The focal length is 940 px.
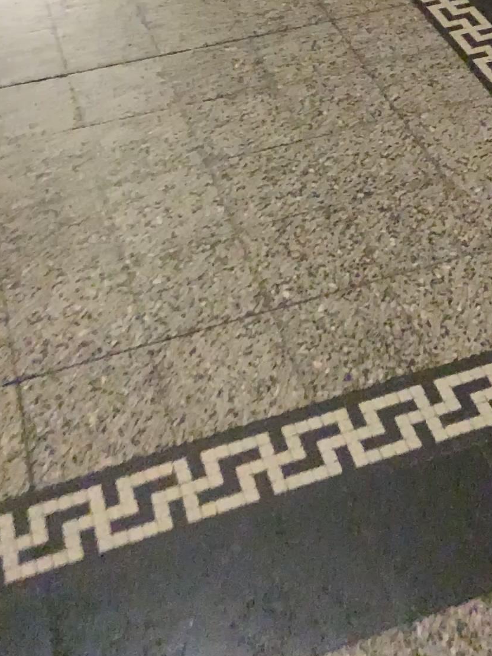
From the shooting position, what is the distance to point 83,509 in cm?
132

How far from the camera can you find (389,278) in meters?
1.55

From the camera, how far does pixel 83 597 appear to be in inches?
48.6

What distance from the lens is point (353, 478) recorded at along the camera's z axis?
51.7 inches

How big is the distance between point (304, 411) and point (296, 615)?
304 millimetres

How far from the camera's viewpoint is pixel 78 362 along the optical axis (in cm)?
149

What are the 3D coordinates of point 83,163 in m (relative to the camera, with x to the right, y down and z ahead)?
(-0.31, -0.32, 1.81)

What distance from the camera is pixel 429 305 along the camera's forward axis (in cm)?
150

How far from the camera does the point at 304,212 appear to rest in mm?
1670

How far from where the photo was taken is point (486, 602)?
1.18 meters

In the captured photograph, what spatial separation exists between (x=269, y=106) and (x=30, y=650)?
44.5 inches

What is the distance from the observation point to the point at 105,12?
219cm

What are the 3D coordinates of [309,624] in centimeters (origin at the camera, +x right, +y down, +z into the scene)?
(8, 36, 118)

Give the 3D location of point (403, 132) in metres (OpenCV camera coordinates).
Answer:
(0.31, -0.38, 1.80)

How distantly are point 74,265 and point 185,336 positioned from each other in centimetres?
26
